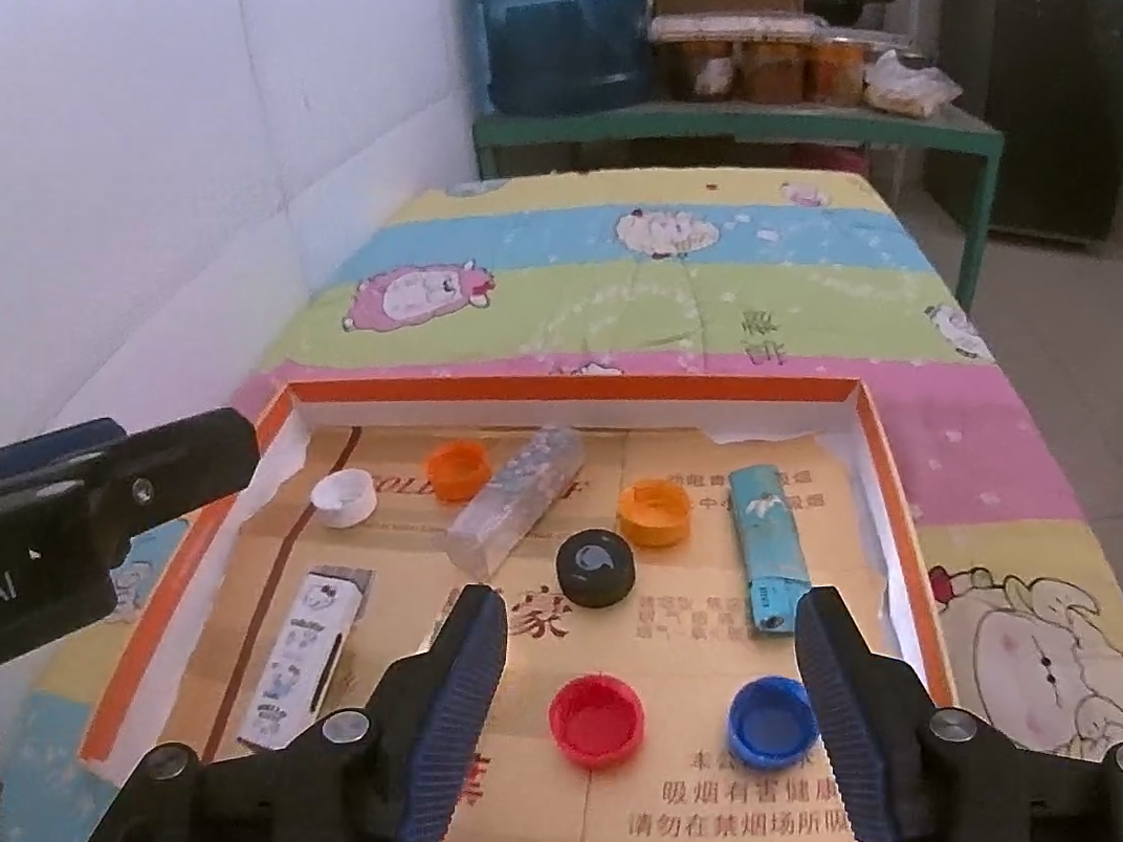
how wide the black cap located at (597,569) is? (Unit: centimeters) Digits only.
3.0
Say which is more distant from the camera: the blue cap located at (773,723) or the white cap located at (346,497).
white cap
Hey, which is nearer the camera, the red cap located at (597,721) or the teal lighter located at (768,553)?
red cap
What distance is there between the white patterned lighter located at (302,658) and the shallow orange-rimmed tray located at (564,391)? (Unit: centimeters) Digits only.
17.0
